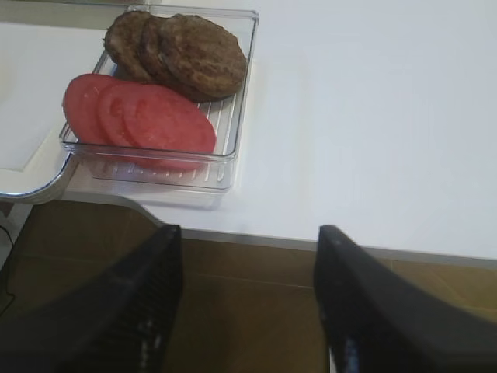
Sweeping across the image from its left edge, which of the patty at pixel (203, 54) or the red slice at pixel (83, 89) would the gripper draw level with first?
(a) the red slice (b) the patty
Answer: (a)
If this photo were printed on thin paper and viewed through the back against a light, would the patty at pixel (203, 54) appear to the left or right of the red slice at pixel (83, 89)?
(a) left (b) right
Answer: (a)
